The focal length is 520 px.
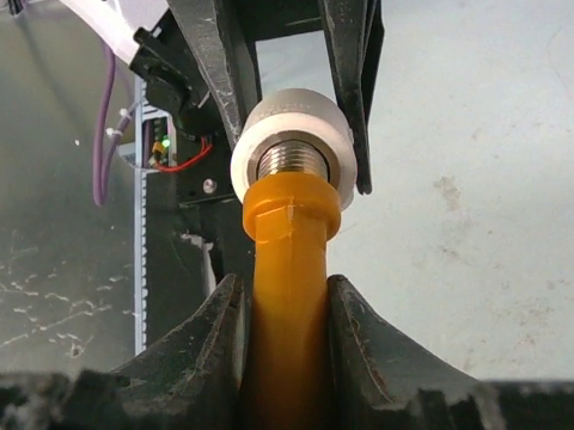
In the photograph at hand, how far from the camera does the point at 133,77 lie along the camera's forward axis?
603mm

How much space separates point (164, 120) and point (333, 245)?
0.24m

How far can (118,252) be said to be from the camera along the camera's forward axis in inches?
20.06

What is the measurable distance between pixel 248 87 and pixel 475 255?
327mm

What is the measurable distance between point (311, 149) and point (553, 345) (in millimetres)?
362

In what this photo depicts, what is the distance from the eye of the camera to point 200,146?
1.763ft

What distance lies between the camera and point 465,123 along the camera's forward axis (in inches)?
20.13

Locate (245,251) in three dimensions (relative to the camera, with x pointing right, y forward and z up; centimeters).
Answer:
(-3.9, 49.0, -3.5)

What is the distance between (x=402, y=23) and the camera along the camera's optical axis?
1.891ft

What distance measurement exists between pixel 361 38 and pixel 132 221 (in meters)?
0.40

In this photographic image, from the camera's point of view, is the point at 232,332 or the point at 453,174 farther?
the point at 453,174

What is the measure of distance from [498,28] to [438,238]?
10.03 inches

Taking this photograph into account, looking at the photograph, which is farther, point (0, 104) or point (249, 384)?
point (0, 104)

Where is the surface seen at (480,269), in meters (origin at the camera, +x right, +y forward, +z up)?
(0.169, 0.449, -0.048)

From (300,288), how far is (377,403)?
2.32 inches

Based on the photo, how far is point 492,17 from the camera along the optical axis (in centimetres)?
56.0

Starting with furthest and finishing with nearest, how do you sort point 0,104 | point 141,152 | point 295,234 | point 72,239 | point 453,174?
1. point 0,104
2. point 141,152
3. point 72,239
4. point 453,174
5. point 295,234

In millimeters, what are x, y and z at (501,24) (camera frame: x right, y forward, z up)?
(231, 554, 206)

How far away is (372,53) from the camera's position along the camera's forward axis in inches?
8.36

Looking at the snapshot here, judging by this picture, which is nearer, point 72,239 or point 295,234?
point 295,234

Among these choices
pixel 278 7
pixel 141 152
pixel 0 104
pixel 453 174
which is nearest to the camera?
pixel 278 7

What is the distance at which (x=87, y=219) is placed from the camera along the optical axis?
53.3 centimetres

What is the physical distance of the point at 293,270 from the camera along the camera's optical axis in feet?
0.40
